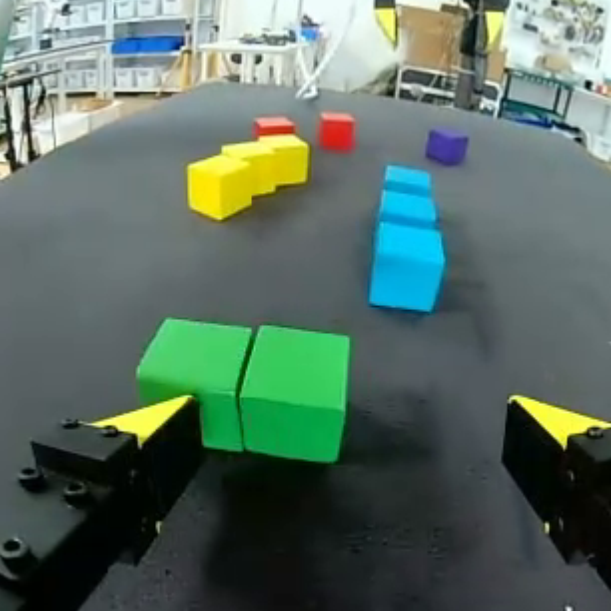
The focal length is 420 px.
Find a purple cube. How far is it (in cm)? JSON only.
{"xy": [446, 144], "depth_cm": 40.4}
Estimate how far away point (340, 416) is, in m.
0.109
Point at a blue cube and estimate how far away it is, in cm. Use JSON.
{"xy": [410, 250], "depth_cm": 18.8}
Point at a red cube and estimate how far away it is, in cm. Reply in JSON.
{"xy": [336, 124], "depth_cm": 39.3}
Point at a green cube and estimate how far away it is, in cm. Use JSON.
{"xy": [296, 378], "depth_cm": 11.4}
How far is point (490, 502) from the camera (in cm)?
11.4
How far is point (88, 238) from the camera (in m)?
0.211
